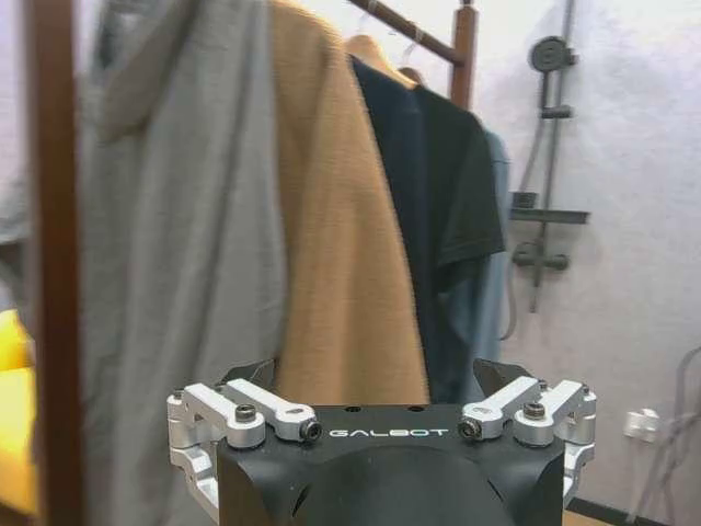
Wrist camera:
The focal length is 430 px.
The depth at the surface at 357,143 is 34.4 cm.
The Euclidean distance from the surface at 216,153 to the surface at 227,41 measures 8.5 cm.
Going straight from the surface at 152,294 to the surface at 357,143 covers 20.9 cm.
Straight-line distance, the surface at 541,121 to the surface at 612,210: 40.6 cm.
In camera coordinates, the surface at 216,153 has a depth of 30.1 cm.
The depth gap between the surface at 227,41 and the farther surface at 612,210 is 118.5 cm.
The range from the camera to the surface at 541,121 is 155.5 cm.
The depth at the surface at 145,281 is 35.9 cm.
